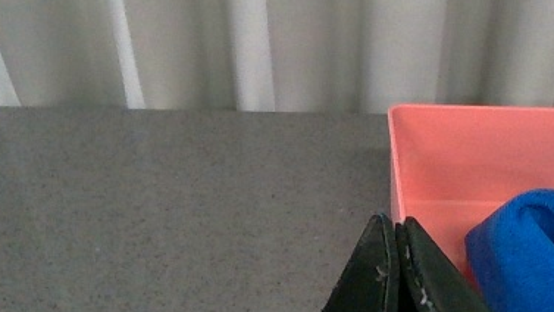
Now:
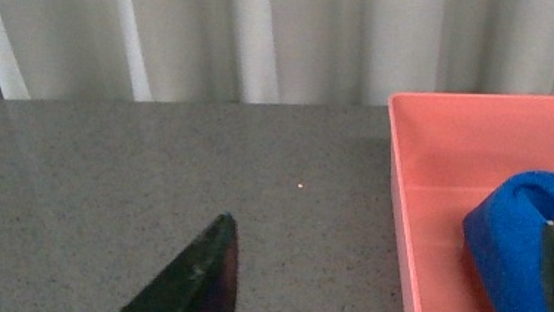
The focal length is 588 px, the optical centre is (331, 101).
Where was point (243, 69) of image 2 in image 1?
[238, 76]
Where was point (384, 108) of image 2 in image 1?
[383, 117]
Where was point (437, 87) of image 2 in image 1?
[438, 95]
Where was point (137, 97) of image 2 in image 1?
[130, 104]
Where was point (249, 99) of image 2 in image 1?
[244, 106]
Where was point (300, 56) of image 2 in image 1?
[297, 63]
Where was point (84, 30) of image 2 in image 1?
[76, 35]
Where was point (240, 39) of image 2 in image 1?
[235, 45]
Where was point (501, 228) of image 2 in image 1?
[506, 251]
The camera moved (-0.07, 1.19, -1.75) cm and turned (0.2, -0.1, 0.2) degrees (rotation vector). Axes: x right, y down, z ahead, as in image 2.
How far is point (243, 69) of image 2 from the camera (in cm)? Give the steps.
In image 1: (238, 76)
Lens distortion: small
Without the rotation = (238, 76) rotated by (-0.2, 0.1, -0.2) degrees = (239, 78)
Disparity in y = 78 − 69 = 9 px, too small to triangulate
Estimated depth ≈ 71.8 cm
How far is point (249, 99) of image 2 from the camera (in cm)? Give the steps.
In image 1: (244, 106)
Lens distortion: small
Without the rotation = (244, 106) rotated by (-0.2, 0.1, -0.2) degrees = (245, 108)
Disparity in y = 108 − 99 = 9 px, too small to triangulate
Estimated depth ≈ 73.4 cm
